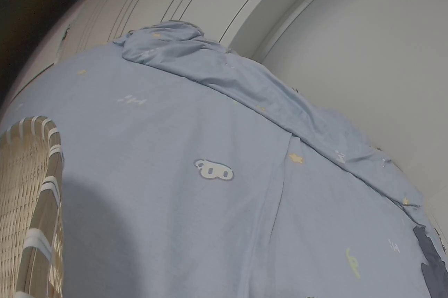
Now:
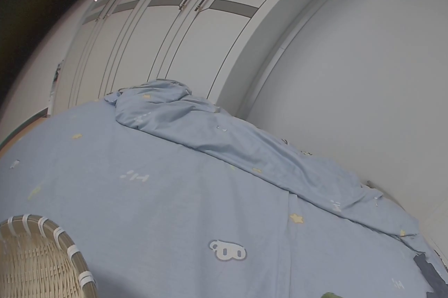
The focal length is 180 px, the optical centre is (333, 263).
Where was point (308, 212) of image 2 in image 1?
[309, 156]
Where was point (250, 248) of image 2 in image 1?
[238, 172]
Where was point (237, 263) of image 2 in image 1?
[221, 182]
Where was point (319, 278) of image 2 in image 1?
[311, 217]
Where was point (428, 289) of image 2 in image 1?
[424, 261]
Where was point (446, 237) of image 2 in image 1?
out of view
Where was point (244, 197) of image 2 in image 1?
[242, 128]
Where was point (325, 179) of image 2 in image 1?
[332, 129]
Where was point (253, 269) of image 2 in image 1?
[238, 191]
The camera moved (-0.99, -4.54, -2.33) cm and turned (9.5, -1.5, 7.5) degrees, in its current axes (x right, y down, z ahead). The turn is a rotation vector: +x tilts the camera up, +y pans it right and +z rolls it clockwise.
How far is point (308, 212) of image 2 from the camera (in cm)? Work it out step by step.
In image 1: (309, 156)
Lens distortion: too large to triangulate
Estimated depth ~ 43.3 cm
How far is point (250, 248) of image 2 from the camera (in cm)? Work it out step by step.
In image 1: (238, 172)
Lens distortion: too large to triangulate
Estimated depth ~ 24.7 cm
